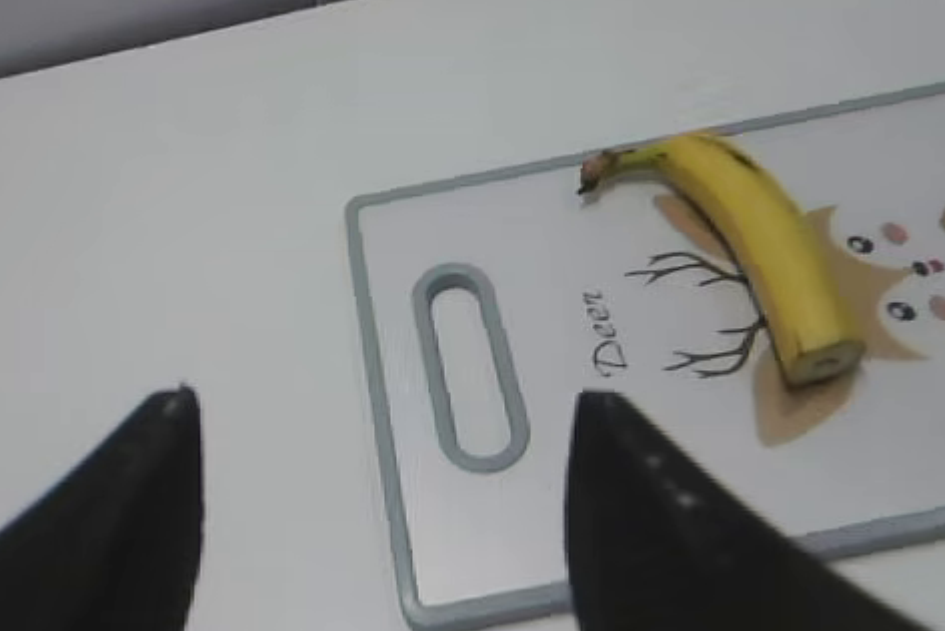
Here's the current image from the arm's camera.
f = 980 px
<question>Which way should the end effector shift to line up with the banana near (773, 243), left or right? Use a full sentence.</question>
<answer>To line up with the banana near (773, 243), the gripper must shift right.</answer>
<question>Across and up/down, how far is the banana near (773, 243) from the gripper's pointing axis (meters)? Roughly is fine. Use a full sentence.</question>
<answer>The sideways and vertical offset from the gripper's axis to the banana near (773, 243) is 0.18 meters to the right and 0.10 meters down.</answer>
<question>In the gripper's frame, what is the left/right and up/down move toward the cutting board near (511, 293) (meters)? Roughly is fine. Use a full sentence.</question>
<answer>Aligning the claw with the cutting board near (511, 293) in gripper coordinates takes 0.07 meters to the right and 0.14 meters down.</answer>
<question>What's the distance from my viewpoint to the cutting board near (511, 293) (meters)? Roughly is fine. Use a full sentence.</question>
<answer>The estimated depth of the cutting board near (511, 293) from the camera is 0.48 meters.</answer>
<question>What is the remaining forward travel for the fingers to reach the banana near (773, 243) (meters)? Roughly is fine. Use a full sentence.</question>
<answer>Moving straight along its axis, the tool tip reaches the level of the banana near (773, 243) after 0.30 meters.</answer>
